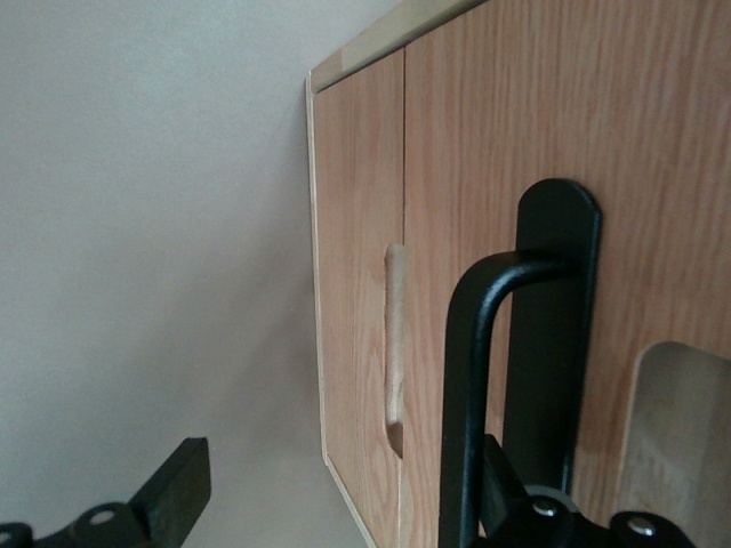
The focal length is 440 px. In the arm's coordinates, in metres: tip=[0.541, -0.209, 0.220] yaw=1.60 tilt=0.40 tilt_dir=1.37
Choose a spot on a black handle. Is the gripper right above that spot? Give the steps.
Black handle: pixel (474, 389)
Going straight down, the gripper lands at: (249, 284)
Offset right in the picture ≈ 0.025 m
Offset up in the picture ≈ 0.031 m, ignoring height (the point only appears below the landing spot because of the viewpoint)
Picture right, in the arm's axes = (cos(yaw), sin(yaw)) = (cos(1.60), sin(1.60)) = (-0.029, 1.000)
Picture up, in the arm's axes = (-sin(yaw), cos(yaw)) = (-1.000, -0.029)
Move = offset right · picture right + offset up · picture up = 0.025 · (-0.029, 1.000) + 0.031 · (-1.000, -0.029) = (-0.032, 0.024) m
New position = tip + move = (0.541, -0.209) + (-0.032, 0.024) = (0.509, -0.185) m
Length of the move = √((-0.032)² + 0.024²) = 0.040 m
Lined up (within 0.02 m)? 0.040 ≥ 0.02, so no
